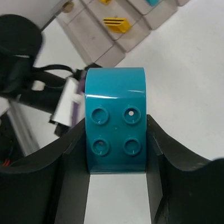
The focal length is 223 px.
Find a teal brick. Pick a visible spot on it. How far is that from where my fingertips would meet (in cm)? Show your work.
Where the fingertips would meet: pixel (119, 119), depth ≈ 14.9 cm
Teal brick: pixel (115, 123), depth ≈ 11.6 cm
Ahead = object depth - fingertip depth = 11.6 - 14.9 = -3.3 cm
Right of the fingertips ≈ -0.1 cm
Down from the fingertips ≈ -0.2 cm
Total distance = √(ahead² + right² + down²) = √((-3.3)² + (-0.1)² + (-0.2)²) = 3.3 cm
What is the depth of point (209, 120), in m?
0.397
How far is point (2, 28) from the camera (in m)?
0.237
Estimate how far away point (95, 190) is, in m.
0.449
